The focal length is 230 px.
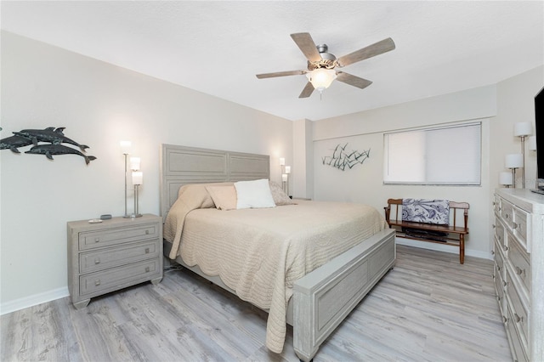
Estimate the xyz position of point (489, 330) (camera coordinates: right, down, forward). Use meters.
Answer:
(1.65, 1.13, 1.75)

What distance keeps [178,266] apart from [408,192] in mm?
3798

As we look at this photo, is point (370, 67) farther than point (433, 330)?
Yes

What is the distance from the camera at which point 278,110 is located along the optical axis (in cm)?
434

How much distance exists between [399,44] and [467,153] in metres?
2.37

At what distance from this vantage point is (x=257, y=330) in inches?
69.8

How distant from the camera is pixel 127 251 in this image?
2318mm

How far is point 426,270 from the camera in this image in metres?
2.88

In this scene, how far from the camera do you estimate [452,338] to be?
167cm

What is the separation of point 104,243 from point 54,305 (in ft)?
2.25

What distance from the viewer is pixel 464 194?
3486 mm

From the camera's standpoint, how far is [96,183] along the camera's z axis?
98.4 inches

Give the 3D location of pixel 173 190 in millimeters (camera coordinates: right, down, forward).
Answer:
(-1303, 130, 3055)

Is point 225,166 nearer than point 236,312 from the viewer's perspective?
No

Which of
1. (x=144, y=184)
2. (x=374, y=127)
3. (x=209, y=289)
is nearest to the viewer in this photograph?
(x=209, y=289)

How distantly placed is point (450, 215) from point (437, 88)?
75.8 inches

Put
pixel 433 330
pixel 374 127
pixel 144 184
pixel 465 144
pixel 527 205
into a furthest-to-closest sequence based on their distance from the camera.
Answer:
pixel 374 127, pixel 465 144, pixel 144 184, pixel 433 330, pixel 527 205

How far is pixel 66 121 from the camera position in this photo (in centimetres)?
231

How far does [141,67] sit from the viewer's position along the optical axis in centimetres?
266

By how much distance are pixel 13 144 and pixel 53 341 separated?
167 centimetres

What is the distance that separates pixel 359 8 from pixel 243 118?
8.52 feet

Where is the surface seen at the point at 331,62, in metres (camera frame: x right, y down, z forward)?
(0.54, -1.06, 2.06)

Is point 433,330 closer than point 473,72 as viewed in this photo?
Yes
